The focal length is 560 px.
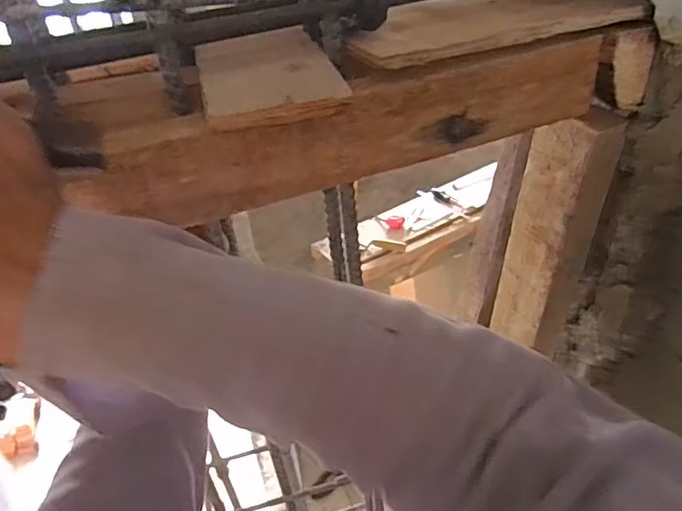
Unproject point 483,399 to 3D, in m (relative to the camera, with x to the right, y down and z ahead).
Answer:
(0.059, 0.059, 0.229)

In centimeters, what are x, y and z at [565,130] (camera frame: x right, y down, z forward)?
(16.4, -9.1, 40.6)

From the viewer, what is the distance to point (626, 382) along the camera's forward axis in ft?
1.566

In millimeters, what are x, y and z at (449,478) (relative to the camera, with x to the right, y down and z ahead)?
(45, 92, 229)

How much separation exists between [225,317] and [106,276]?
0.042 meters

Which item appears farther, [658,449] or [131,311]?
[658,449]

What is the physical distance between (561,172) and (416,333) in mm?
246

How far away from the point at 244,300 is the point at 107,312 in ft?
0.150

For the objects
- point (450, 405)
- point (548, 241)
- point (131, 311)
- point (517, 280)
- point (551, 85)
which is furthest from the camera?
point (517, 280)

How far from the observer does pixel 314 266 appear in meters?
2.256

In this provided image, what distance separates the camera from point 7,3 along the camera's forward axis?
27.6 cm

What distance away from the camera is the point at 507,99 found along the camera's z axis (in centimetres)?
35.3

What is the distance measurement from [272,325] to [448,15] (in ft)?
0.859

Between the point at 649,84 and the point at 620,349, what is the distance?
0.224m

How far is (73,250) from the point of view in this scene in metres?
0.180

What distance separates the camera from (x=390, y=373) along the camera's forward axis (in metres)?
0.222

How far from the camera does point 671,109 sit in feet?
1.180

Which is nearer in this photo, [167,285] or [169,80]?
[167,285]

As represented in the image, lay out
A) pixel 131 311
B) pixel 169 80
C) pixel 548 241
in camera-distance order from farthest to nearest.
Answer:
1. pixel 548 241
2. pixel 169 80
3. pixel 131 311

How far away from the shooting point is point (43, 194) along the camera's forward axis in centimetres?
18.6

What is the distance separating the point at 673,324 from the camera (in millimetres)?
411

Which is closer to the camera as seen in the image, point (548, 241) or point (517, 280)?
point (548, 241)

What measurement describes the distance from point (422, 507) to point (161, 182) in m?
0.208
